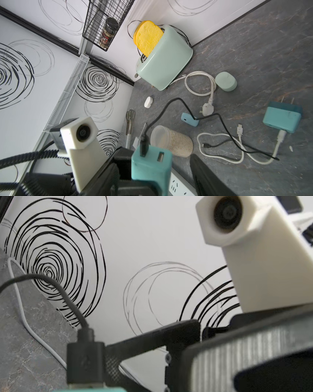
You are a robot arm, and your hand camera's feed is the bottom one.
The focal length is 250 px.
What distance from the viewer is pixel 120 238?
0.572 meters

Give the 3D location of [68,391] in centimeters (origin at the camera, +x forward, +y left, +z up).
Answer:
(7.3, 2.8, -2.9)

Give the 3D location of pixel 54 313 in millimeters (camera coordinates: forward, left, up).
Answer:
(540, 240, -42)

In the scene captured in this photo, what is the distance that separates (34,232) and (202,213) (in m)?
0.561

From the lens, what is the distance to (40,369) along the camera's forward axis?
1.286ft

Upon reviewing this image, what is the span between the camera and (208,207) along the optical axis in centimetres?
16.9

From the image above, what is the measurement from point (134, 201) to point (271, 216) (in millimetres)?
443

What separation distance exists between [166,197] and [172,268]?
0.452 feet

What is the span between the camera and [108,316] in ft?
1.971

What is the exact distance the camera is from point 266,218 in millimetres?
156

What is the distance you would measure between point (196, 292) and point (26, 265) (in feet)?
1.446

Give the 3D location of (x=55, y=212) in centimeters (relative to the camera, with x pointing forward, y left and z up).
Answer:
(58.5, 25.3, 19.2)

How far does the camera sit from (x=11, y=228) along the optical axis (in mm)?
609

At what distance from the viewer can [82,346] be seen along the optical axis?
0.281 feet

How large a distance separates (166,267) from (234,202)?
0.408m

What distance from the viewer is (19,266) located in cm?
56.6

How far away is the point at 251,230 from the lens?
6.23 inches
